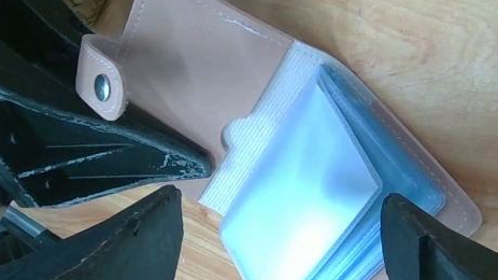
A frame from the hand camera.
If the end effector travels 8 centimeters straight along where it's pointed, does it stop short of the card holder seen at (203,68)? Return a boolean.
false

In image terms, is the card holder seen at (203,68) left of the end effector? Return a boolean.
true

